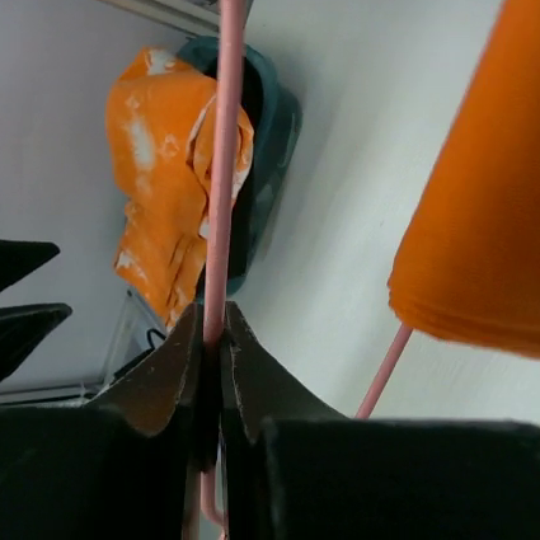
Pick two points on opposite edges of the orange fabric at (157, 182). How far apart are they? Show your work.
Actual span: about 35.3 cm
Edges: (154, 308), (162, 49)
Apparent span = sqrt((162 - 154)^2 + (308 - 49)^2) = 259 px
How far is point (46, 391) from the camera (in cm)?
93.2
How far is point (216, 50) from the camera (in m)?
0.63
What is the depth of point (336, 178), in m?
0.58
